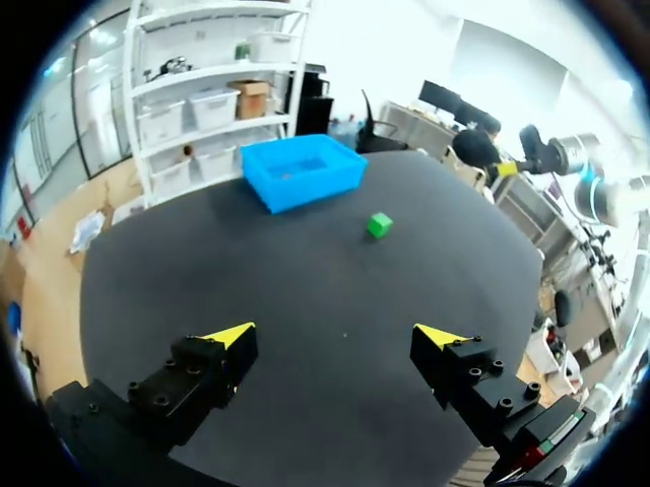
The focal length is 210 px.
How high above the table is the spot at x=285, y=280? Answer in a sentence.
It's 0 mm up.
